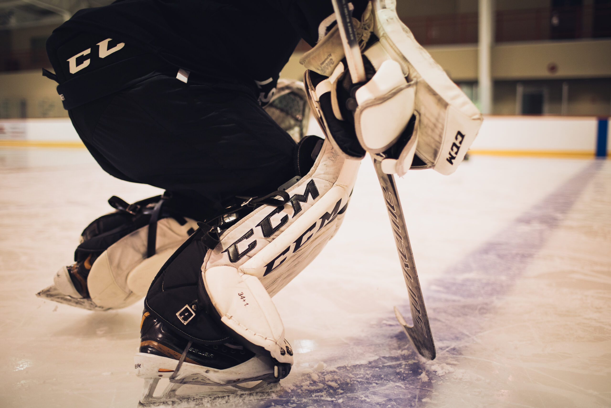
From this vantage point, how far off is the black goalie pants with white logo located at (189, 140)?
4.0 feet
Could you estimate how far the white goalie leg pad located at (276, 249) is from the camera?
3.9 feet
So how far is the white goalie leg pad located at (276, 249) from the goalie skate located at (69, 299)?
2.4 feet
Quick one: depth of the skate boot located at (74, 279)?
4.9 feet
how far is it the black goalie pants with white logo located at (189, 140) to the stick shaft located at (406, 267)
2.0 feet
Along the viewing direction, how far away is the stick shaft located at (406, 267)?
4.2 feet
What's farther from the viewpoint: the goalie skate located at (69, 299) or point (263, 324)?
The goalie skate located at (69, 299)
